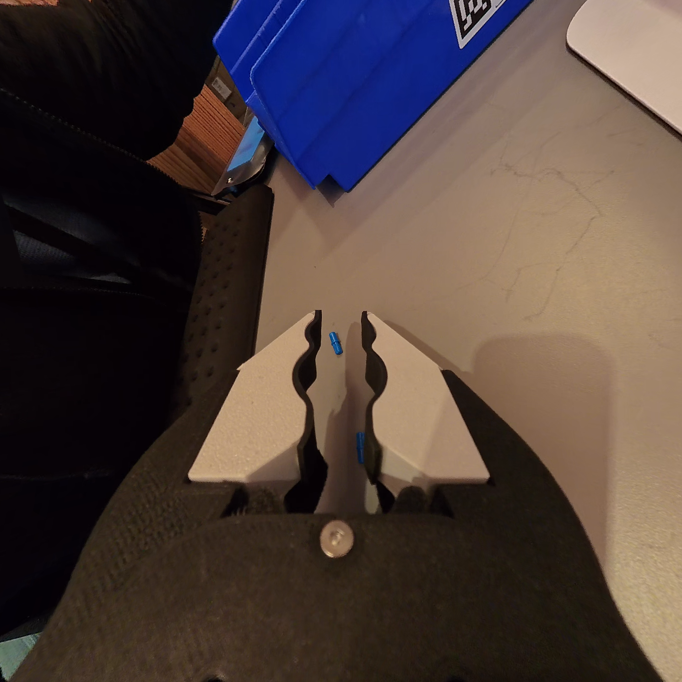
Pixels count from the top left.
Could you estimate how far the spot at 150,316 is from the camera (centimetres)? 27.8 cm
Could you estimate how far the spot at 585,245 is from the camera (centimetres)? 12.8 cm
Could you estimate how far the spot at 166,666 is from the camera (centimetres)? 3.7 cm
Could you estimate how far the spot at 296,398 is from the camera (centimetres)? 8.3 cm
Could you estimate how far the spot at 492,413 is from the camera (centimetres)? 7.9 cm
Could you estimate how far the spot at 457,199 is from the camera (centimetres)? 17.6 cm
